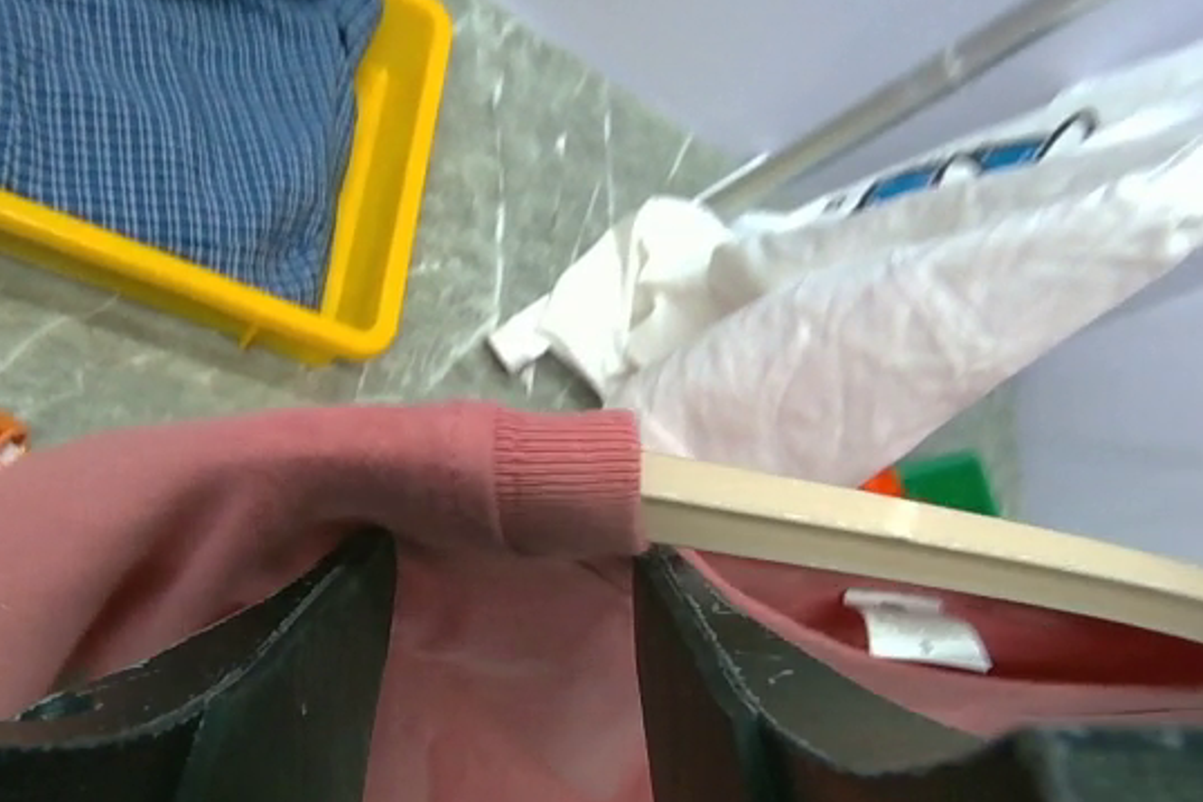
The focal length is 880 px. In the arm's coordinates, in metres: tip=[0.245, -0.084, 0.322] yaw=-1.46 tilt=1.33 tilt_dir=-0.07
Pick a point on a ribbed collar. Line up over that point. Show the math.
Ribbed collar: at (534, 480)
Where the gripper would land: (513, 553)
Error right in the image ≈ -0.018 m (measured parallel to the ground, though from here the point appears right of the landing spot)
Error up in the image ≈ -0.001 m
Image right, in the arm's axes = (cos(yaw), sin(yaw)) = (cos(-1.46), sin(-1.46)) = (0.111, -0.994)
Image up, in the arm's axes = (-sin(yaw), cos(yaw)) = (0.994, 0.111)
Move = error right · image right + error up · image up = -0.018 · (0.111, -0.994) + (-0.001) · (0.994, 0.111) = (-0.003, 0.018) m
Target = tip + move = (0.245, -0.084) + (-0.003, 0.018) = (0.242, -0.066) m
Length of the move = √((-0.003)² + 0.018²) = 0.018 m
Lined up before moving (within 0.02 m)? 0.018 < 0.02, so yes
